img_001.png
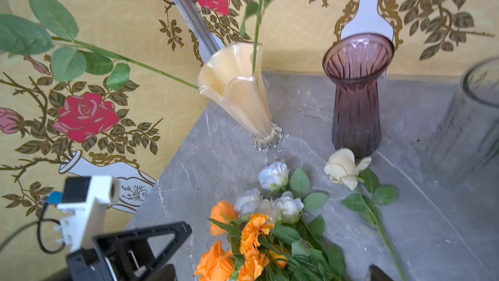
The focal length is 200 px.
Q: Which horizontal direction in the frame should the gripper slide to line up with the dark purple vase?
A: right
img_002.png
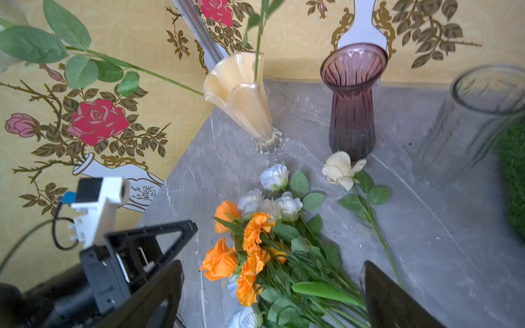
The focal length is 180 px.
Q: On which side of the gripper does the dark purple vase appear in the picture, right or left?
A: right
